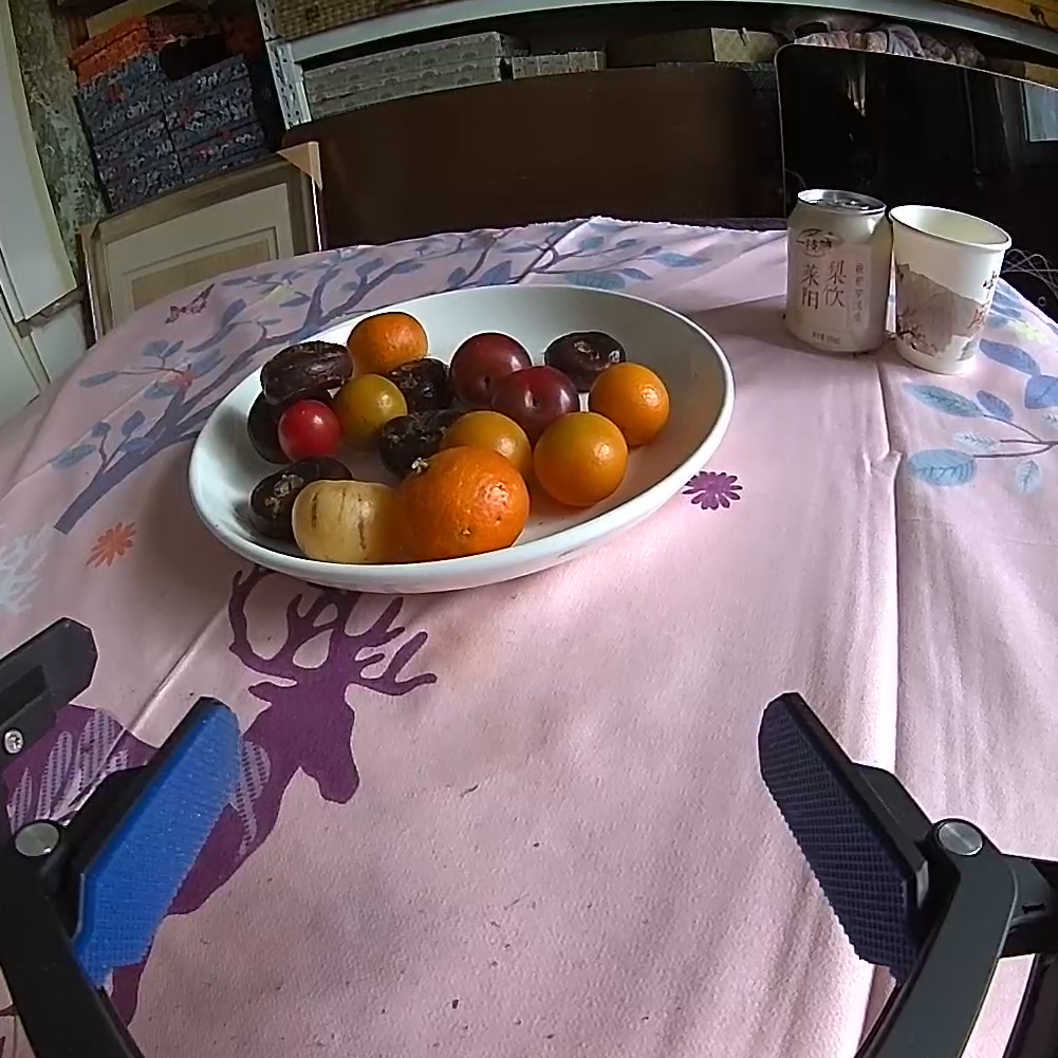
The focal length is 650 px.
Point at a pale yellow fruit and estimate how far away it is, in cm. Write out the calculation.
Position in the image: (346, 521)
Edge pixels: (347, 481), (347, 563)
Span in the image = 563 - 481 = 82 px
Real span: about 2.8 cm
Distance = focal length * real span / span in the image = 650 * 2.8 / 82 = 22.2 cm
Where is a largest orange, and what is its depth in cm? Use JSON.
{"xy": [463, 504], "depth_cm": 20.5}
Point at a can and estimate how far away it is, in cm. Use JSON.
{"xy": [838, 273], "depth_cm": 31.0}
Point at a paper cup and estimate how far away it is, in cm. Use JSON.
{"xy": [944, 286], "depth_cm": 27.2}
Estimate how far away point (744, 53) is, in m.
0.913
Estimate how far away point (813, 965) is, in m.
0.119
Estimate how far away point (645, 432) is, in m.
0.272
